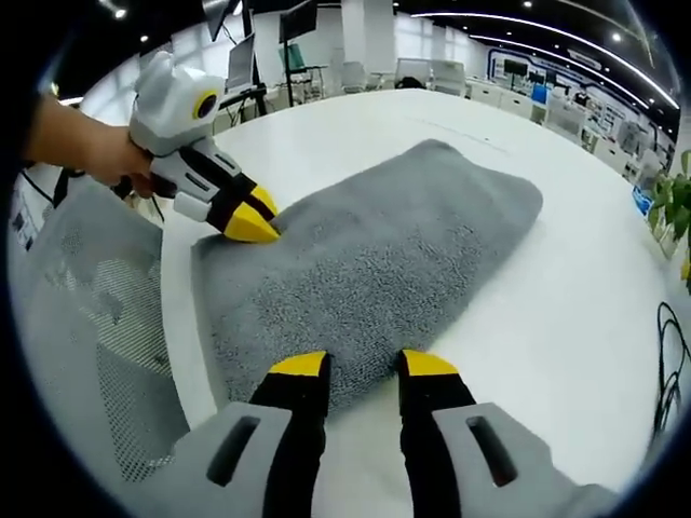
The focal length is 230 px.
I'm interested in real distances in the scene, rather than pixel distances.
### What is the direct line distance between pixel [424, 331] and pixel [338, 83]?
roughly 3.878 m

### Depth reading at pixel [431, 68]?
Roughly 2.014 m.

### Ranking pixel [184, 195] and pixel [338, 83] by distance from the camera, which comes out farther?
Pixel [338, 83] is the farther one.

